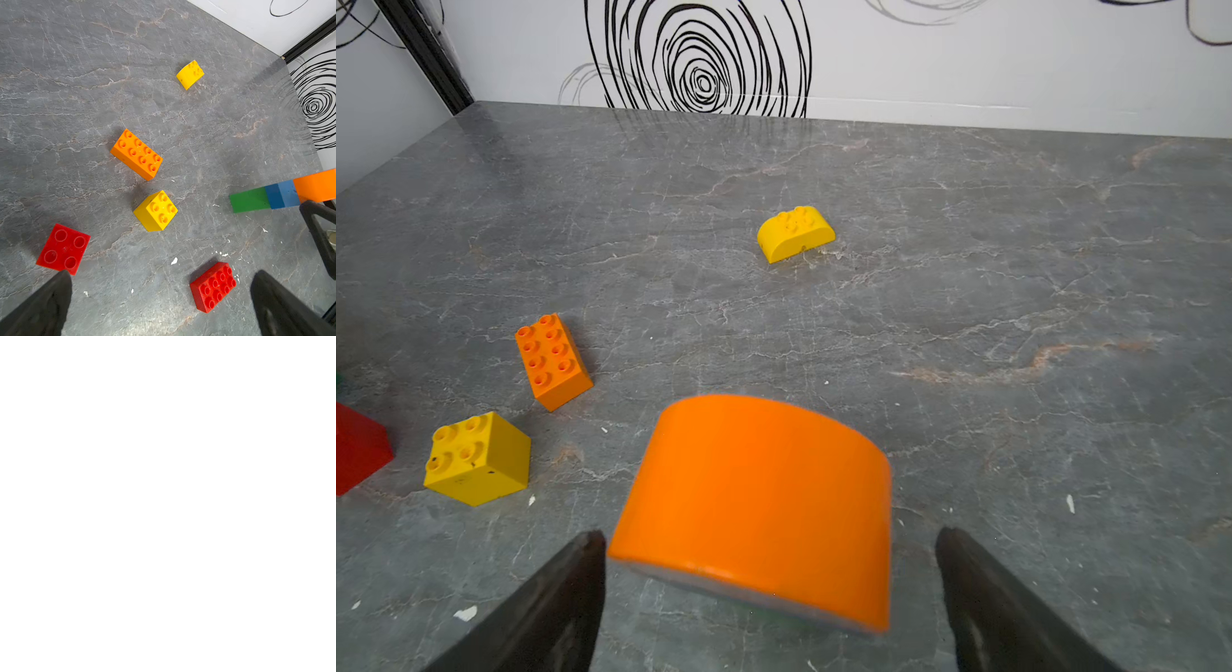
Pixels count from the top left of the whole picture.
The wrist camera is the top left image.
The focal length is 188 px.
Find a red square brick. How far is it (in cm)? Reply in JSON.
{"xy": [64, 249], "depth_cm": 15.6}
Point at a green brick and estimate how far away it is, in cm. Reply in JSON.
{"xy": [248, 200], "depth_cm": 30.2}
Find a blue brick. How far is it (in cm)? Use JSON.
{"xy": [284, 194], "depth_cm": 24.5}
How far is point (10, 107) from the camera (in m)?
0.198
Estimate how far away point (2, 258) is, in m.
0.164
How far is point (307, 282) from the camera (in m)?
0.397
